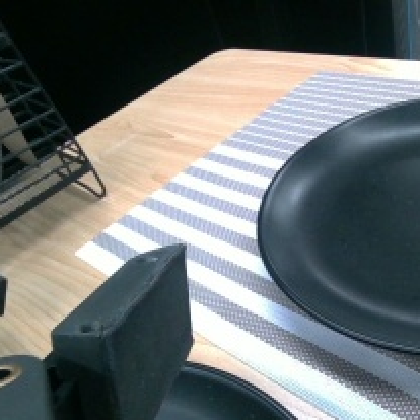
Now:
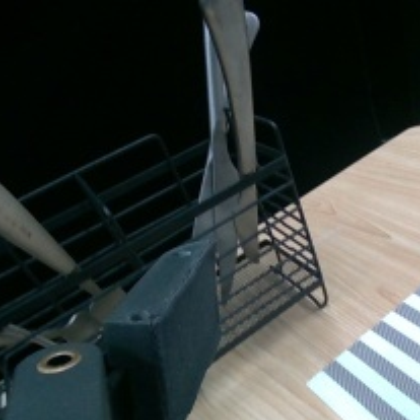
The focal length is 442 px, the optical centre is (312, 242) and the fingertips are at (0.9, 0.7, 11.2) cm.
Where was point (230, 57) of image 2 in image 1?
out of view
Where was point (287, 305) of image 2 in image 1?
[52, 190]
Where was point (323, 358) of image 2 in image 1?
[94, 232]
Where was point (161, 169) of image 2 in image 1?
out of view
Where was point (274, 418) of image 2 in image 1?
[43, 284]
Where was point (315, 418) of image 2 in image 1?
[77, 276]
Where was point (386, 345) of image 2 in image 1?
[150, 214]
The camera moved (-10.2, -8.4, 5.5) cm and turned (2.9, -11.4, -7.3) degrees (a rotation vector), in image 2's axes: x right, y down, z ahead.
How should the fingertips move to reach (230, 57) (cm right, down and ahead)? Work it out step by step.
Same point in image 1: out of view, so can't triangulate
Estimated depth ≈ 18.0 cm
Right of the camera = (x − centre x) × depth ÷ focal length = (230 − 312) × 18.0 ÷ 442 = -3.3 cm
Down from the camera = (y − centre y) × depth ÷ focal length = (57 − 242) × 18.0 ÷ 442 = -7.5 cm
From the fingertips = (right, down, depth) − fingertips = (-3.3, -7.5, 18.0) − (0.9, 0.7, 11.2) = (-4.2, -8.2, 6.8) cm
Between the fingers? no
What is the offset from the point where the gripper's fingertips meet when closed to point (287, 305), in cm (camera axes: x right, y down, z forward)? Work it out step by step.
Same point in image 1: (52, 190)
Lens distortion: small
Corrected for the turn = (52, 190) rotated by (-2.9, 11.4, 7.3) degrees = (166, 192)
Disparity in x = 166 − 287 = -121 px
Pixels from centre = 166 − 312 = -146 px
Depth = (focal length × move right − pixels from centre × move ahead) ÷ disparity = (442 × (-10.2) − (-146) × 5.5) ÷ (-121) = (-4508.4 − (-803)) ÷ (-121) = -3705.4 ÷ (-121) = 30.6 cm
Right of the camera = (x − centre x) × depth ÷ focal length = (287 − 312) × 30.6 ÷ 442 = -1.7 cm
Down from the camera = (y − centre y) × depth ÷ focal length = (305 − 242) × 30.6 ÷ 442 = 4.4 cm
From the fingertips = (right, down, depth) − fingertips = (-1.7, 4.4, 30.6) − (0.9, 0.7, 11.2) = (-2.6, 3.7, 19.4) cm
Between the fingers? no
